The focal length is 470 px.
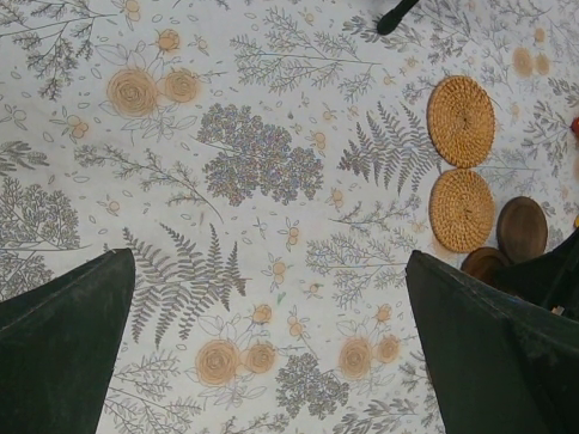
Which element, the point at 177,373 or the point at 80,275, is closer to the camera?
the point at 80,275

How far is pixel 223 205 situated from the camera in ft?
1.345

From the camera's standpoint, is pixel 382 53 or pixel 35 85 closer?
pixel 35 85

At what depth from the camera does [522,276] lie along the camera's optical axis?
0.526m

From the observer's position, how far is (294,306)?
1.454 feet

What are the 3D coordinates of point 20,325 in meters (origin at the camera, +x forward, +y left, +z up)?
(0.084, 0.049, -0.020)

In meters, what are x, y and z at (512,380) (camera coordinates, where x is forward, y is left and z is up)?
(0.087, -0.041, -0.030)

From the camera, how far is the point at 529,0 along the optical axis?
2.013ft

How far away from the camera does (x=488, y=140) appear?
0.566 metres

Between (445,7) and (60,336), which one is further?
(445,7)

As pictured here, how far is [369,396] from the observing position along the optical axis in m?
0.484

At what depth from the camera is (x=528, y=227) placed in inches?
23.45

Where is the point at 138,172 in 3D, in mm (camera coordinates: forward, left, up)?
(375, 123, 36)

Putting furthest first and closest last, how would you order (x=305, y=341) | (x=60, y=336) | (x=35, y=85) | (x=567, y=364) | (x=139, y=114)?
(x=305, y=341)
(x=139, y=114)
(x=35, y=85)
(x=60, y=336)
(x=567, y=364)

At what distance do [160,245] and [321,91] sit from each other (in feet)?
0.702

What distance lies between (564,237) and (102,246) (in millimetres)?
588

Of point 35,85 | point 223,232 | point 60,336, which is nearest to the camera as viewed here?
point 60,336

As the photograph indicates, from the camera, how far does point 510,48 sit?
594 mm

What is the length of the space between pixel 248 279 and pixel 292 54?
0.707 ft

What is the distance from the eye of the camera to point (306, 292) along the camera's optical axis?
1.475ft

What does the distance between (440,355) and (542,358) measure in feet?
0.155

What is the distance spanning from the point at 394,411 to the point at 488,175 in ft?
0.972

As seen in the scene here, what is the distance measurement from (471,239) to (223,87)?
1.095 feet
